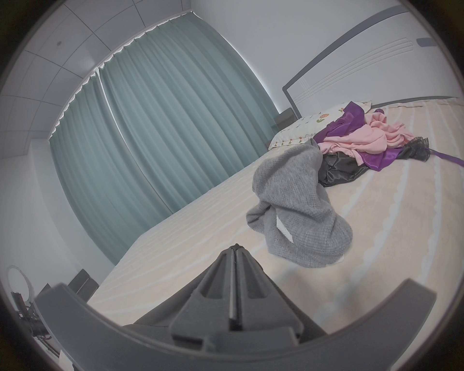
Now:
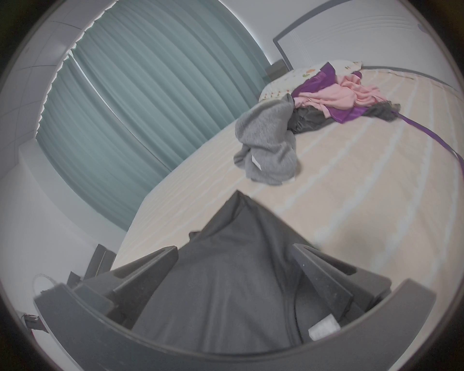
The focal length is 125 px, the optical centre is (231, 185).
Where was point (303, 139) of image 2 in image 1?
[337, 193]
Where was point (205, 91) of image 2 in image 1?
[216, 137]
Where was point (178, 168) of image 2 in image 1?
[180, 213]
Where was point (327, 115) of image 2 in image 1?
[360, 162]
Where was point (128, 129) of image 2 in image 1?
[136, 162]
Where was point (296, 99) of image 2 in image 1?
[321, 145]
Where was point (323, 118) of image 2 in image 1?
[356, 165]
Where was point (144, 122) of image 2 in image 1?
[153, 159]
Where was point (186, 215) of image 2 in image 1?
[177, 285]
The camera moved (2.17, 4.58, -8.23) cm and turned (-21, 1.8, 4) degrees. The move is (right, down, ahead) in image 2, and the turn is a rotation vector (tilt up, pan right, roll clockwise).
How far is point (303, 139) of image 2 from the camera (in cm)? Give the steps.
Match in image 1: (337, 193)
Lens distortion: too large to triangulate
Estimated depth ≈ 28.6 cm
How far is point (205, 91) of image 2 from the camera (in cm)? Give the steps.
Match in image 1: (216, 137)
Lens distortion: too large to triangulate
Estimated depth ≈ 110.4 cm
